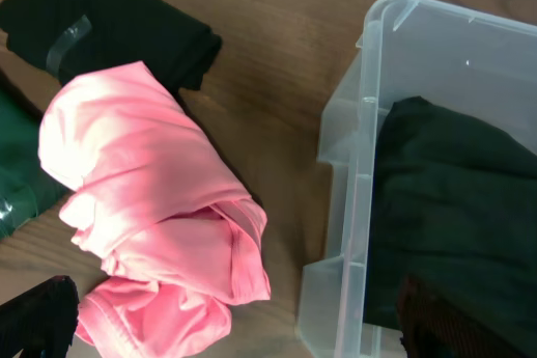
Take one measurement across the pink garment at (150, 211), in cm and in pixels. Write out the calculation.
Actual size ≈ 14.0 cm
Opposite edges: (75, 227), (246, 191)
Size in the image = sqrt((246 - 75)^2 + (227 - 191)^2) = 175 px
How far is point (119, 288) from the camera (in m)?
0.262
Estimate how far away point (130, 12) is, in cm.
30.8
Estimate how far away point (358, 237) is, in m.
0.189
